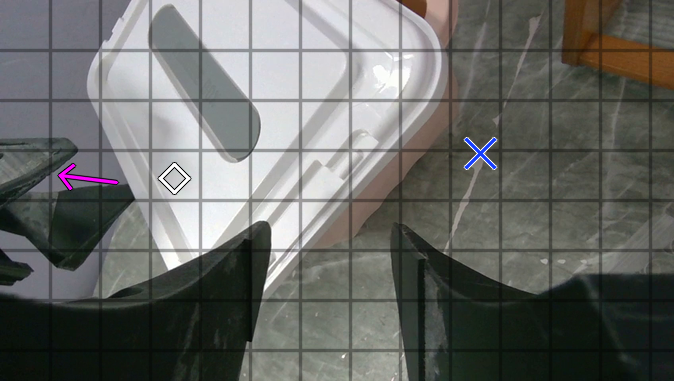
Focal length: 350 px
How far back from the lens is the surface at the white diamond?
237 mm.
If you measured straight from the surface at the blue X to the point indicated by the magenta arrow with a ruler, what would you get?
Estimated: 578 mm.
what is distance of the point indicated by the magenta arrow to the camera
507 mm or so.
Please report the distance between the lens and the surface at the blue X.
287 mm.
